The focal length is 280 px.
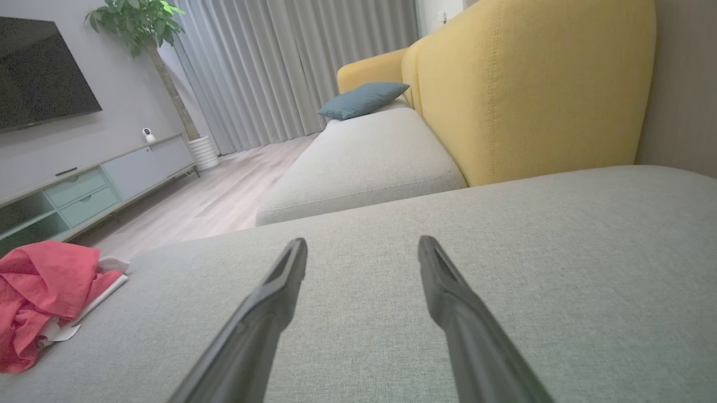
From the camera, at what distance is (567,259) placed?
0.875ft

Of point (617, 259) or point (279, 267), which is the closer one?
point (279, 267)

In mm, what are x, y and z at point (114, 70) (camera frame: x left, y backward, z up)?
(2395, -2583, 1505)

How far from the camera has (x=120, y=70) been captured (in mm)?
2654

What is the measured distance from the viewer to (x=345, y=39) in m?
3.287

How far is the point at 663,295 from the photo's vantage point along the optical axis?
211 millimetres

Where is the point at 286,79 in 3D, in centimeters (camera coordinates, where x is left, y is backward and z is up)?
(93.4, -353.5, 187.4)

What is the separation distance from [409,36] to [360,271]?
3.746 meters

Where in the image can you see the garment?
(38, 296)

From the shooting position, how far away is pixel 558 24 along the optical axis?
0.427 meters

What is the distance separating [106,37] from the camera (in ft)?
8.310

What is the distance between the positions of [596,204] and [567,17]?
32.3cm

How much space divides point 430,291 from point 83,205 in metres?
2.650

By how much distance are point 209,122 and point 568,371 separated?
180.64 inches

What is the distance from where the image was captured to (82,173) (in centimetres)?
188.0

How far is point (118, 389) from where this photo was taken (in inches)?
10.48

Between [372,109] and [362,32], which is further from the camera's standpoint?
[362,32]

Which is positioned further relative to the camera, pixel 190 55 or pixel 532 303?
pixel 190 55
